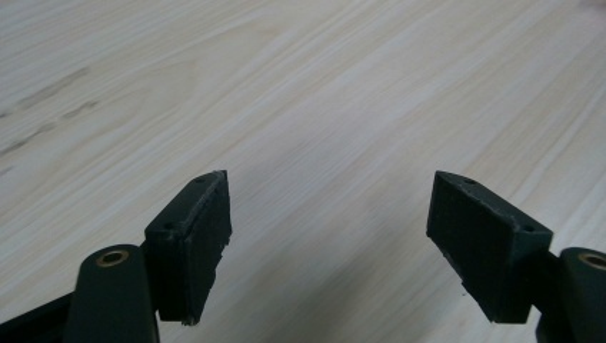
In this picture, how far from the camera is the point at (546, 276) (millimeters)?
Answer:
66 millimeters.
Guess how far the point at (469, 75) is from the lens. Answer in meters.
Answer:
0.175 meters.
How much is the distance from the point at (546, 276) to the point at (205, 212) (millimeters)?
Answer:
79 millimeters.
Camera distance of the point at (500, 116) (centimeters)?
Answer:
16.3 centimeters.
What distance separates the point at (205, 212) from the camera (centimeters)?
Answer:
7.9 centimeters.
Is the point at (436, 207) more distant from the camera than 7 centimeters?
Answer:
Yes.
